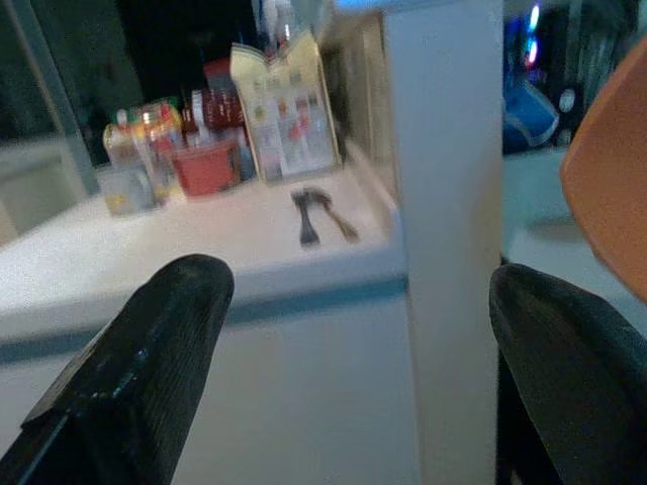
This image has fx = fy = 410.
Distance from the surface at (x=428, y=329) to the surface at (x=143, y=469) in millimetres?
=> Around 409 millimeters, point to point.
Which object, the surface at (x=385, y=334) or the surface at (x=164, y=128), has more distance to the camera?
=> It's the surface at (x=164, y=128).
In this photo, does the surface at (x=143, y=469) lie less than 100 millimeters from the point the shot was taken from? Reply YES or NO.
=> YES.
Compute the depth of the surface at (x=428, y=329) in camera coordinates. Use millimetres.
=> Depth: 445 millimeters.
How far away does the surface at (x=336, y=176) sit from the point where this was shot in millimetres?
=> Maybe 668 millimeters.
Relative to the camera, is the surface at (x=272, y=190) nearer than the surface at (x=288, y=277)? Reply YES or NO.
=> NO.
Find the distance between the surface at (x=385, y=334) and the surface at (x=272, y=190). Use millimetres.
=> 312 millimeters or so.
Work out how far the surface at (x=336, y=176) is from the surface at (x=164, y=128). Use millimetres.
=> Roughly 323 millimeters.
